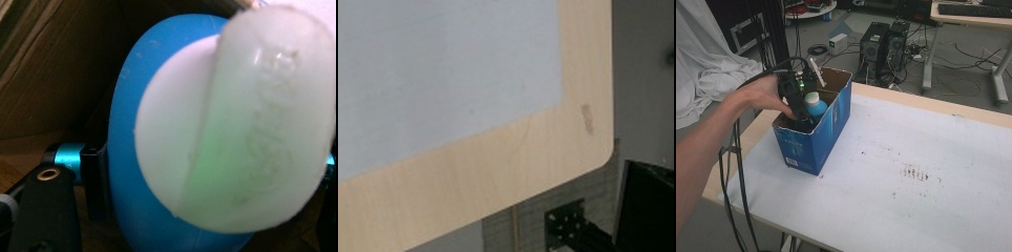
What's the camera-distance offset of the wooden table @ (447,178) beyond point (362,105) in mm? Leave out the unit.
=> 90
What's the camera-distance offset of point (570,43) beyond point (343,95) in mm? Leave out the unit.
=> 151
What's the camera-distance offset of point (592,135) beyond point (419,96) in mm? Leave out the unit.
=> 169
What's the camera-distance offset of point (605,173) beyond point (582,121) in mm? Leave out the unit.
=> 1045
Estimate, in the real 3D scene, the distance from point (592,135) to the wooden table @ (447,178). Report lengths in mm. Leave out the unit.
=> 209
